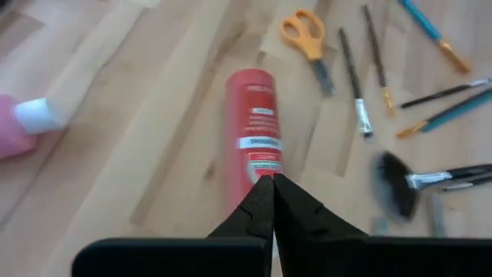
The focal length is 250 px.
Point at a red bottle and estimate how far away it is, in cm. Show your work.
Location: (254, 143)
Opposite edges: (225, 140), (280, 140)
Apparent size = 280 − 225 = 55 px
Real size ≈ 4.7 cm
Depth = focal length × real size / apparent size = 250 × 4.7 / 55 = 21.4 cm
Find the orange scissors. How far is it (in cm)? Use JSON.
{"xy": [306, 41], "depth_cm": 29.6}
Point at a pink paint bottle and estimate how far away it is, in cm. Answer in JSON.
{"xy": [28, 118], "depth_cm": 19.6}
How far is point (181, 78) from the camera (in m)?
0.27
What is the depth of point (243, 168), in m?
0.20
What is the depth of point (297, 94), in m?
0.28
